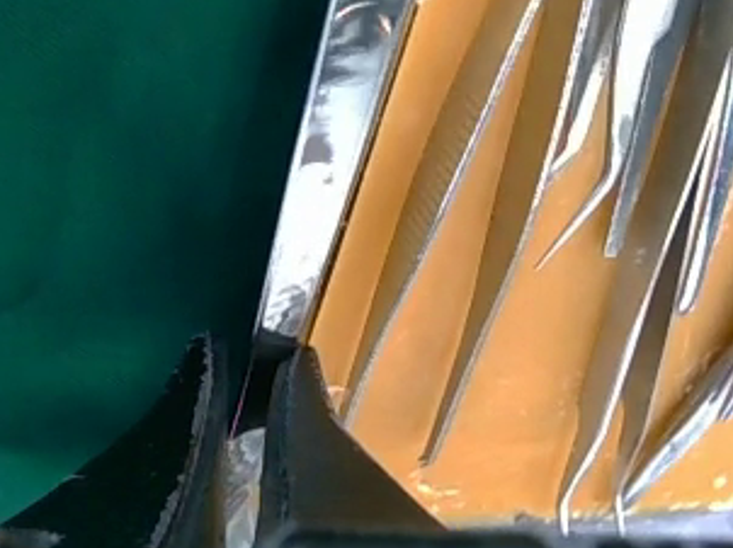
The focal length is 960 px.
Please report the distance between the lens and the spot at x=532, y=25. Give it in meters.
Approximately 0.129 m.
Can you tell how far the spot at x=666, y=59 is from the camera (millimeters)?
That's 139 mm.
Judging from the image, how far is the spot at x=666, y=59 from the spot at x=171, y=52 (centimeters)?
Somewhere around 7.1 cm.
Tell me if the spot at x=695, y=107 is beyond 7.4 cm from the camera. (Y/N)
Y
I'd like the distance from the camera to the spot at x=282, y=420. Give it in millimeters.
Its depth is about 107 mm.
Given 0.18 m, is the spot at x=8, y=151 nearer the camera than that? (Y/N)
Y
